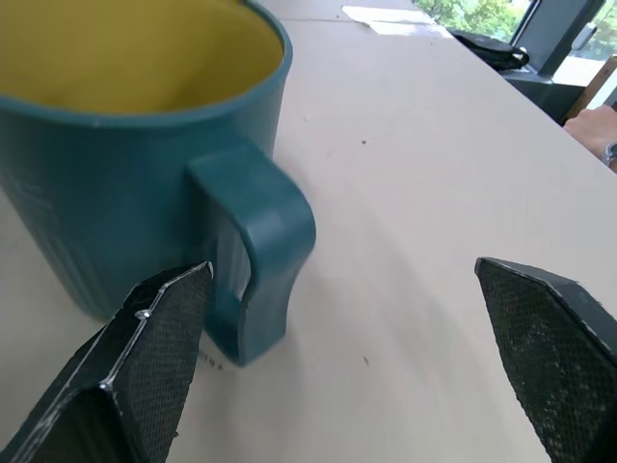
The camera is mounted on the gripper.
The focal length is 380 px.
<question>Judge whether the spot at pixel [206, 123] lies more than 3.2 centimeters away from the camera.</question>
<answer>yes</answer>
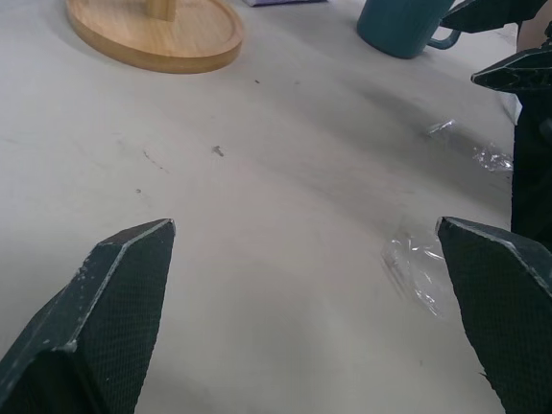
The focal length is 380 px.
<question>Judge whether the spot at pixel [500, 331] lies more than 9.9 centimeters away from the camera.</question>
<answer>no</answer>
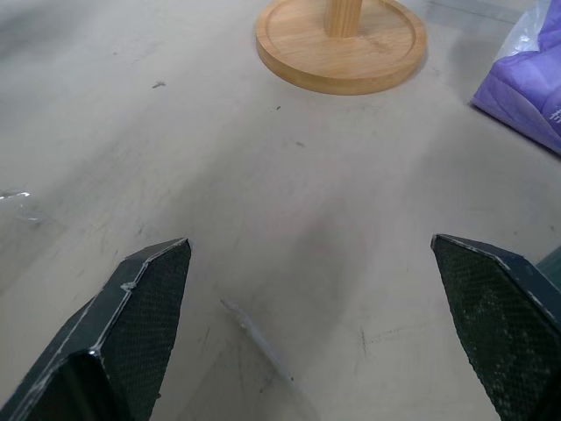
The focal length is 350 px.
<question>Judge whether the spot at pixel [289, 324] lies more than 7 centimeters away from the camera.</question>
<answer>yes</answer>
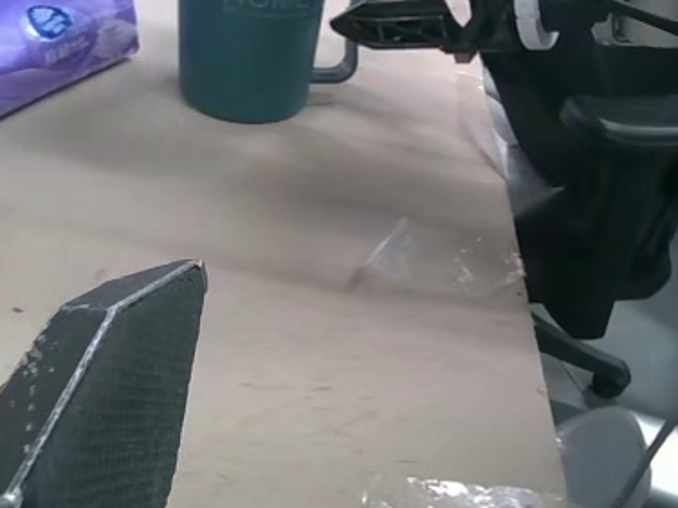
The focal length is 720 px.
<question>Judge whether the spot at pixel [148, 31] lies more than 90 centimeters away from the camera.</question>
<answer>no</answer>
